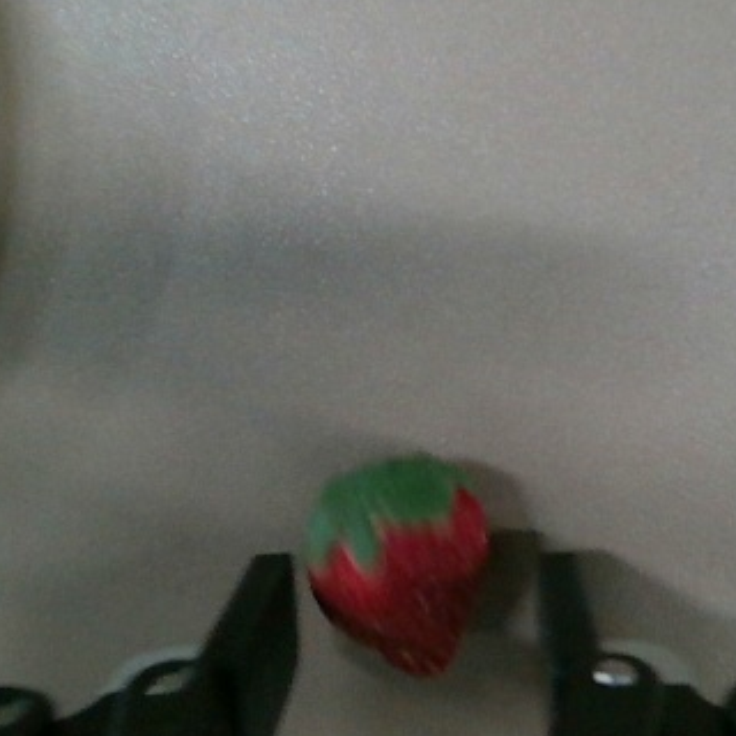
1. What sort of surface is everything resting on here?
A plain, smooth grey surface
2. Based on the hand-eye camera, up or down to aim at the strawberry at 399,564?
up
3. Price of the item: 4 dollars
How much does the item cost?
The item costs 4 dollars.
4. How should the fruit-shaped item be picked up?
Gently, by its sides, without squeezing hard
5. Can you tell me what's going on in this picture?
A red strawberry with a green leafy top, possibly a fake one, sits on a plain grey surface between the two dark fingers of a gripper.
